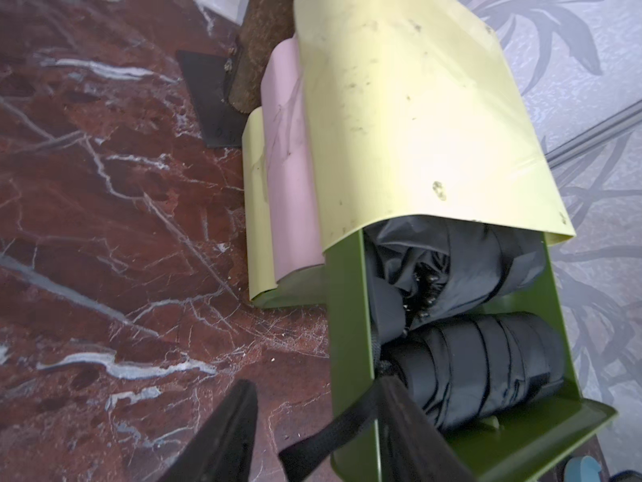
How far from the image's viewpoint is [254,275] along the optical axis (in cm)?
26.6

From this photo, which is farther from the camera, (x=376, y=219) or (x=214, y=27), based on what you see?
(x=214, y=27)

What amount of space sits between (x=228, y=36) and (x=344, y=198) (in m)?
0.414

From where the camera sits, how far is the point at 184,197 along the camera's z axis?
29.2cm

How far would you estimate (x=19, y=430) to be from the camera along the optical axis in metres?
0.181

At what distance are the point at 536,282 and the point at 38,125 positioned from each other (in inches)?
18.16

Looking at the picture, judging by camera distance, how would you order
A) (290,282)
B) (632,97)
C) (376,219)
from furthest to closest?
(632,97) > (290,282) > (376,219)

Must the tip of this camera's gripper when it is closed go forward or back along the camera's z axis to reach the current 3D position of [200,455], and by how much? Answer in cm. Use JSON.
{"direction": "back", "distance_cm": 3.4}

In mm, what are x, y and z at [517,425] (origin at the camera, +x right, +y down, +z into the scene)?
(115, 101, 160)

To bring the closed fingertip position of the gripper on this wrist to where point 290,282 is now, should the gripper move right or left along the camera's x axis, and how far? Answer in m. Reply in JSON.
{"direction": "left", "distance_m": 0.022}

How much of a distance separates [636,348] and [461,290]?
0.717 metres

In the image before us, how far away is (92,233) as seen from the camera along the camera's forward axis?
0.239 m

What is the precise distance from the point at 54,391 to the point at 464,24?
405 mm

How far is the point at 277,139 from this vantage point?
0.218m

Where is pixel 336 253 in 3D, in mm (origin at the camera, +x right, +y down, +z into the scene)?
(8, 6, 144)

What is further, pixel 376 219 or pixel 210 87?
pixel 210 87

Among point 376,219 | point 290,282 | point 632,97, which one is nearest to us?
point 376,219

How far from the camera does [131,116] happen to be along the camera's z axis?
292 millimetres

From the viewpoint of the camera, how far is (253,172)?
281 mm

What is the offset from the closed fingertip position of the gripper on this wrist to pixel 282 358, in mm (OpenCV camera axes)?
(-39, 66, 188)

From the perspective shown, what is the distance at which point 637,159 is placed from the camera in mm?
608

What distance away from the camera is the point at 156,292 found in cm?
24.8

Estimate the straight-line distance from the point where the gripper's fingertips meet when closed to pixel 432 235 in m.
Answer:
0.088

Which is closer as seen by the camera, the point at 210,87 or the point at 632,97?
the point at 210,87

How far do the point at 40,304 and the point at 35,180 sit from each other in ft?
0.341

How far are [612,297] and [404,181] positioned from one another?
77.4 cm

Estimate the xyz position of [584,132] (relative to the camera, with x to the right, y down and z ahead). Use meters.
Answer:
(0.652, -0.251, 0.676)
